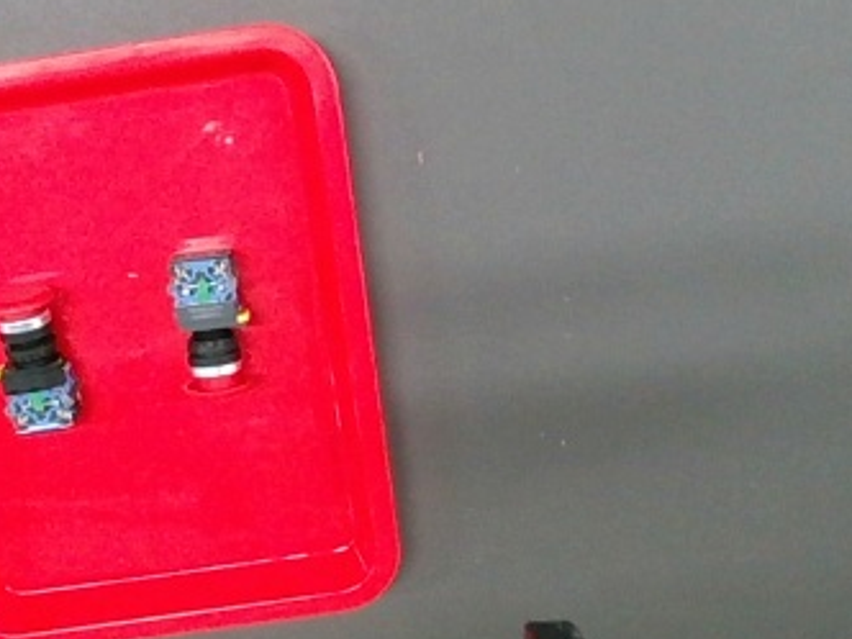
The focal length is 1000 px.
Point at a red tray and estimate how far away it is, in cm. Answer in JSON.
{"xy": [186, 509], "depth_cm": 59.0}
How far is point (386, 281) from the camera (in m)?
0.56
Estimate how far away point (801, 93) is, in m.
0.53
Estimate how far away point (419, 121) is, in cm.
53.4
